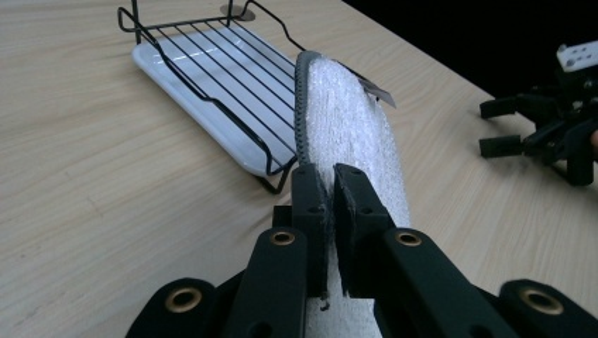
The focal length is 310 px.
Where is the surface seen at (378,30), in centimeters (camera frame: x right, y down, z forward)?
(14.0, -24.5, 53.7)

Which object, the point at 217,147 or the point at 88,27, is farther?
the point at 88,27

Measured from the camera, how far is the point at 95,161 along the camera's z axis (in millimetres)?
215

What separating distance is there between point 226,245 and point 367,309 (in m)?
0.130

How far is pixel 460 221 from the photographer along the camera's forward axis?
284 mm

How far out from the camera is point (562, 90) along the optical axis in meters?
0.362

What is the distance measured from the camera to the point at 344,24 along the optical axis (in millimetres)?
509

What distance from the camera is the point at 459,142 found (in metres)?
0.374

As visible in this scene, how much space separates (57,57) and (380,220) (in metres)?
0.325

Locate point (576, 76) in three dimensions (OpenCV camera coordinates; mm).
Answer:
(285, -95, 312)

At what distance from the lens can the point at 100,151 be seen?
8.72 inches

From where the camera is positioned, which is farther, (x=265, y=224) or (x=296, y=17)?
(x=296, y=17)

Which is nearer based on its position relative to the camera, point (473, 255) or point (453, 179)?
point (473, 255)

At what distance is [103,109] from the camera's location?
0.248m

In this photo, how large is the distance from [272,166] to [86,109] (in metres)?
0.157

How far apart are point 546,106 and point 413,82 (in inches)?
6.34

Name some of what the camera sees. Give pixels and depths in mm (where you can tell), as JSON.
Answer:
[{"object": "white tray", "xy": [212, 133], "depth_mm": 237}, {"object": "black wire rack", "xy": [212, 78]}]

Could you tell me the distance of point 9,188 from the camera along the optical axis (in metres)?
0.187
